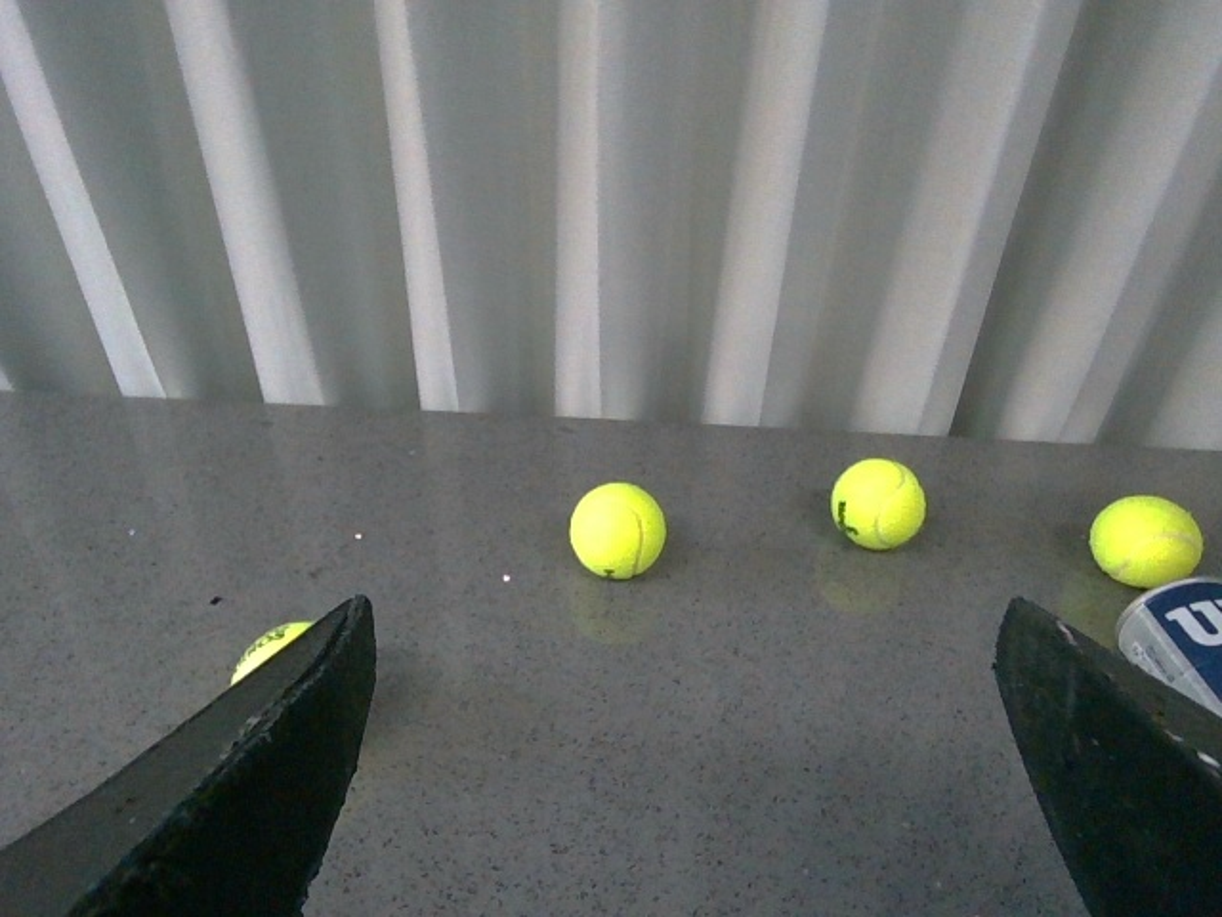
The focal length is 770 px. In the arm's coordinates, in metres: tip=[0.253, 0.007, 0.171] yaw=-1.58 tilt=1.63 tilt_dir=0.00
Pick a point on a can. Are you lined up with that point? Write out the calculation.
Can: at (1169, 631)
Spot straight below the gripper: below the image
Offset right in the image ≈ 0.295 m
Offset up in the image ≈ 0.241 m
Image right, in the arm's axes = (cos(yaw), sin(yaw)) = (cos(-1.58), sin(-1.58)) = (-0.009, -1.000)
Image up, in the arm's axes = (-sin(yaw), cos(yaw)) = (1.000, -0.009)
Move = offset right × image right + offset up × image up = 0.295 × (-0.009, -1.000) + 0.241 × (1.000, -0.009) = (0.238, -0.297) m
New position = tip + move = (0.253, 0.007) + (0.238, -0.297) = (0.491, -0.290) m
Distance to move = √(0.238² + (-0.297)²) = 0.381 m
Lined up (within 0.02 m)? 0.381 ≥ 0.02, so no
